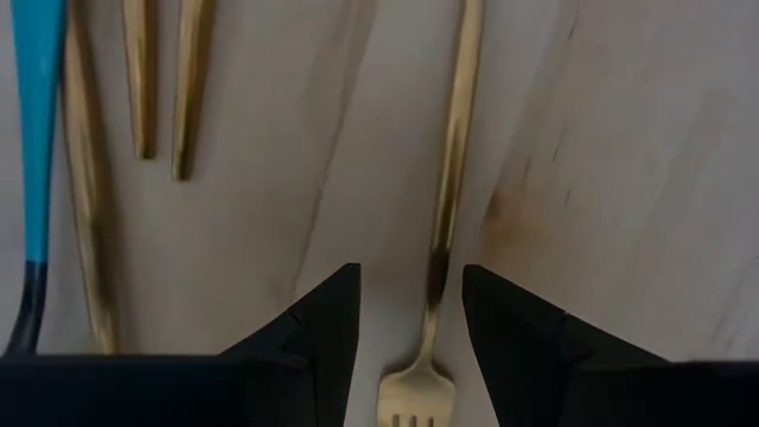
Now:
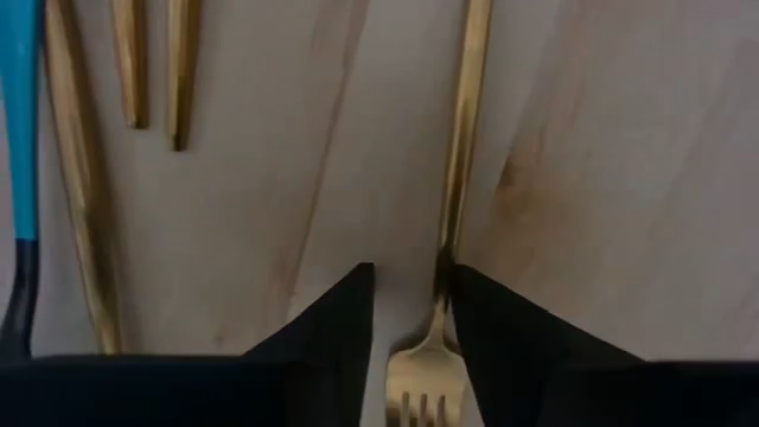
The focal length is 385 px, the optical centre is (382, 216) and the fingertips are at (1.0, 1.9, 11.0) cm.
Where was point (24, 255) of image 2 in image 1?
[33, 277]
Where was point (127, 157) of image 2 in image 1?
[134, 184]
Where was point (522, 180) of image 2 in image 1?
[508, 211]
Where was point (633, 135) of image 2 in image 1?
[615, 169]
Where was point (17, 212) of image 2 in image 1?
[28, 238]
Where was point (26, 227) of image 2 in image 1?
[36, 250]
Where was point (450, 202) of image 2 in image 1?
[441, 219]
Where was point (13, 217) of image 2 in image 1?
[24, 242]
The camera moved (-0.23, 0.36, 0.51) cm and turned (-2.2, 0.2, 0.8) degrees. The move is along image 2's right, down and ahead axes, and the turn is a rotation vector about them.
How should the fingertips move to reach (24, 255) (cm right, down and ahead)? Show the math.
Match in image 1: (33, 277)
Lens distortion: small
With the camera's turn undone = (33, 277) rotated by (2.2, -0.2, -0.8) degrees = (33, 267)
Parallax in y = 267 - 255 = 12 px
Pixels from centre = 267 - 216 = 51 px
Depth = (focal length * move down - pixels from centre * move ahead) / parallax = (385 * 0.36 - 51 * 0.51) / 12 = (138.6 - 26.01) / 12 = 112.59 / 12 = 9.4 cm
Right of the camera = (x - centre x) * depth / focal length = (24 - 382) * 9.4 / 385 = -8.7 cm
Down from the camera = (y - centre y) * depth / focal length = (255 - 216) * 9.4 / 385 = 1.0 cm
Offset = (right, down, depth) - fingertips = (-8.7, 1.0, 9.4) - (1.0, 1.9, 11.0) = (-9.7, -0.9, -1.6) cm
Is that point where the fingertips would close? no
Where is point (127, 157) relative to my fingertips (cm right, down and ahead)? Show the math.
Match in image 1: (134, 184)
Lens distortion: small
With the camera's turn undone = (134, 184) rotated by (2.2, -0.2, -0.8) degrees = (131, 172)
Parallax in y = 172 - 157 = 15 px
Pixels from centre = 172 - 216 = -44 px
Depth = (focal length * move down - pixels from centre * move ahead) / parallax = (385 * 0.36 - (-44) * 0.51) / 15 = (138.6 - (-22.44)) / 15 = 161.04 / 15 = 10.7 cm
Right of the camera = (x - centre x) * depth / focal length = (127 - 382) * 10.7 / 385 = -7.1 cm
Down from the camera = (y - centre y) * depth / focal length = (157 - 216) * 10.7 / 385 = -1.6 cm
Offset = (right, down, depth) - fingertips = (-7.1, -1.6, 10.7) - (1.0, 1.9, 11.0) = (-8.1, -3.5, -0.3) cm
Is that point where the fingertips would close? no
